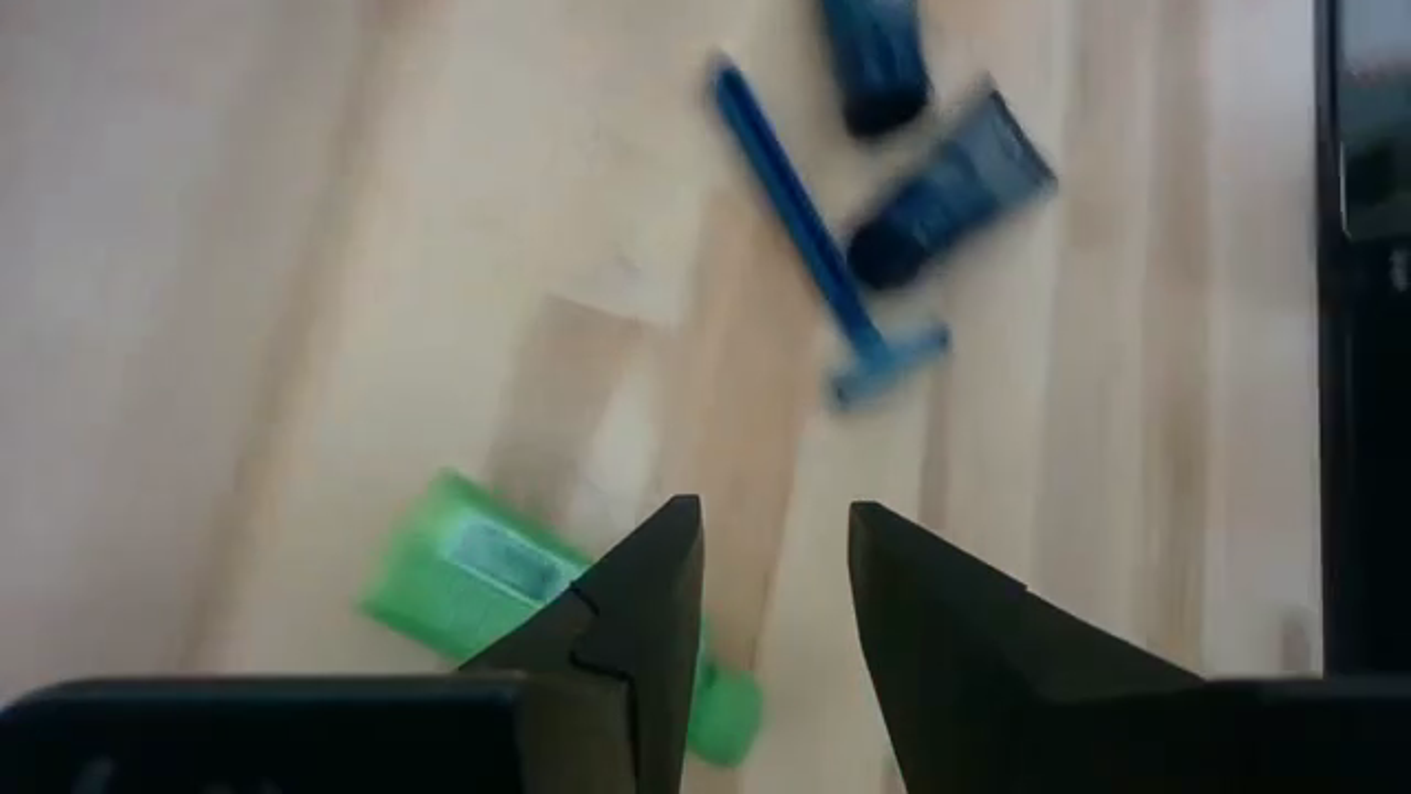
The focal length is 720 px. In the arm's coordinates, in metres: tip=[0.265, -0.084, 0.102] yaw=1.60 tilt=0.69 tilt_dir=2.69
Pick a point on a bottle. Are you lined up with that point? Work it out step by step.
Bottle: pixel (468, 570)
Where the gripper would land if it went straight down: (629, 555)
Error right in the picture ≈ -0.042 m
Error up in the picture ≈ -0.005 m
Picture right, in the arm's axes = (cos(yaw), sin(yaw)) = (cos(1.60), sin(1.60)) = (-0.029, 1.000)
Picture up, in the arm's axes = (-sin(yaw), cos(yaw)) = (-1.000, -0.029)
Move = error right * picture right + error up * picture up = -0.042 * (-0.029, 1.000) + (-0.005) * (-1.000, -0.029) = (0.006, -0.042) m
Target = tip + move = (0.265, -0.084) + (0.006, -0.042) = (0.271, -0.126) m
Distance to move = sqrt(0.006^2 + (-0.042)^2) = 0.042 m
Lined up (within 0.02 m)? 0.042 >= 0.02, so no
